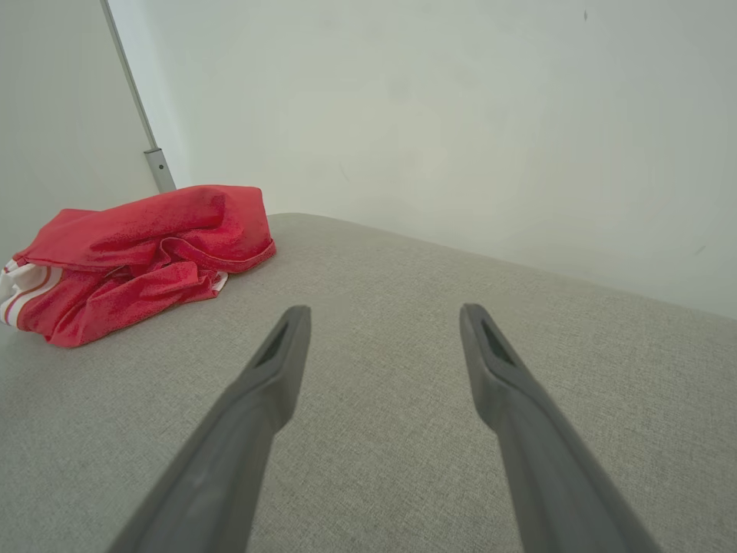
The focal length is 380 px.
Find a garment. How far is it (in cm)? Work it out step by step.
Position in the image: (143, 256)
Edge pixels: (104, 210), (143, 319)
Span in pixels = sqrt((143 - 104)**2 + (319 - 210)**2) = 116 px
Real span ~ 11.1 cm
Distance from the camera = focal length * real span / span in pixels = 380 * 11.1 / 116 = 36.4 cm
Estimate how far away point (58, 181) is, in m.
0.833
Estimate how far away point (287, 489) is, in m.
0.210
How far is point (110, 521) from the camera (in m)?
0.205
